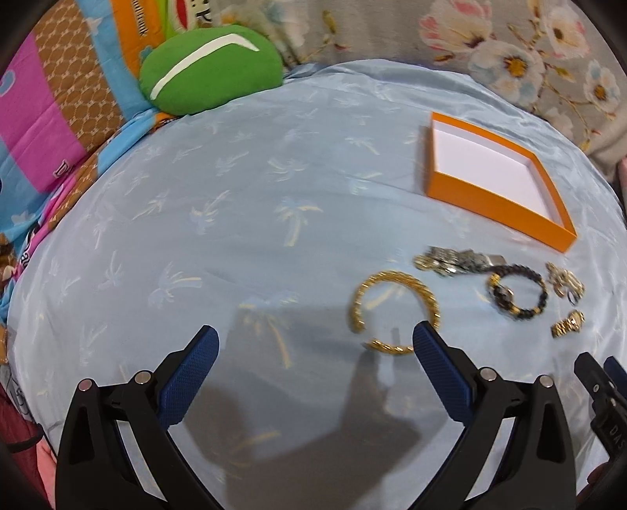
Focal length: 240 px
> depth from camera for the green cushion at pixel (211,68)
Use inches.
14.8 in
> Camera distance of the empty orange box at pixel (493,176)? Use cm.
25.0 cm
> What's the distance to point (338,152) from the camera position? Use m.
0.273 m
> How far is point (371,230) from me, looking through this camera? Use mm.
193 mm
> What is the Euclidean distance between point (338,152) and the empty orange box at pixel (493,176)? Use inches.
8.6 in
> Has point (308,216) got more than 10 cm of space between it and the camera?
Yes
